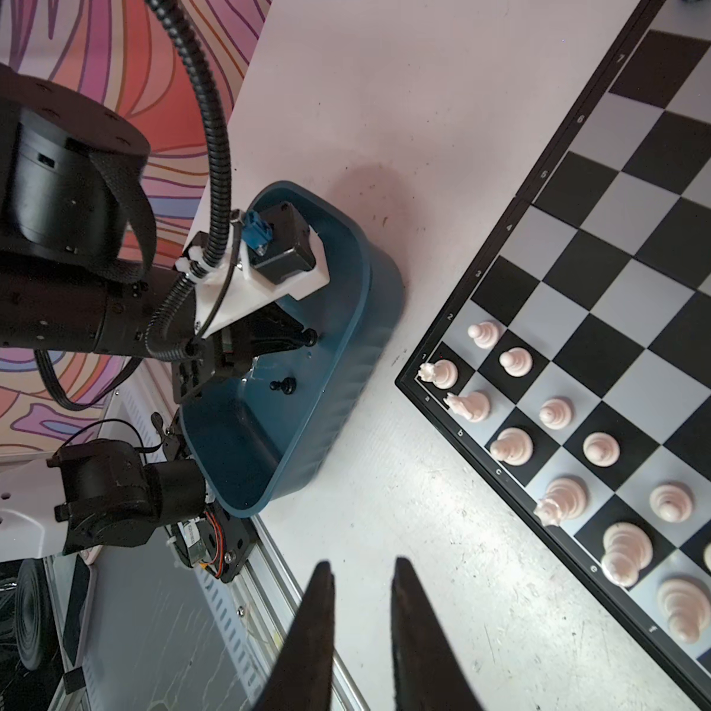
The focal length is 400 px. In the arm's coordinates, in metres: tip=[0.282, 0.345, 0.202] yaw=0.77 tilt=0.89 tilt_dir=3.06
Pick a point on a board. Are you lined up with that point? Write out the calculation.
Board: at (708, 265)
Going straight down, the gripper lands at: (544, 487)
Gap right in the image ≈ 0.080 m
Gap up in the image ≈ 0.103 m
Image right, in the arm's axes = (cos(yaw), sin(yaw)) = (cos(0.77), sin(0.77)) = (0.718, 0.696)
Image up, in the arm's axes = (-sin(yaw), cos(yaw)) = (-0.696, 0.718)
Move = gap right × image right + gap up × image up = 0.080 × (0.718, 0.696) + 0.103 × (-0.696, 0.718) = (-0.014, 0.130) m
New position = tip + move = (0.282, 0.345) + (-0.014, 0.130) = (0.268, 0.475) m
Distance to move = √((-0.014)² + 0.130²) = 0.131 m
Lined up (within 0.02 m)? 0.131 ≥ 0.02, so no
